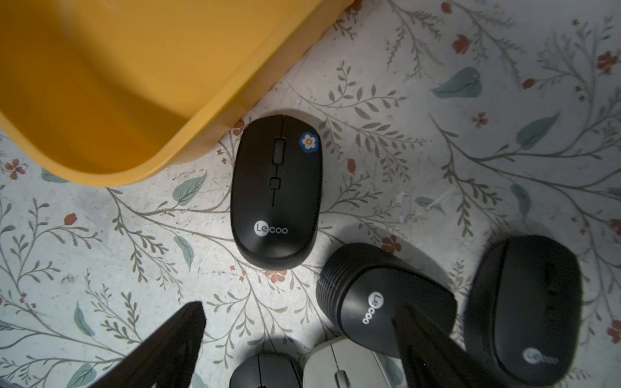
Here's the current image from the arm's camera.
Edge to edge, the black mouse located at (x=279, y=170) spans 0.057 m.
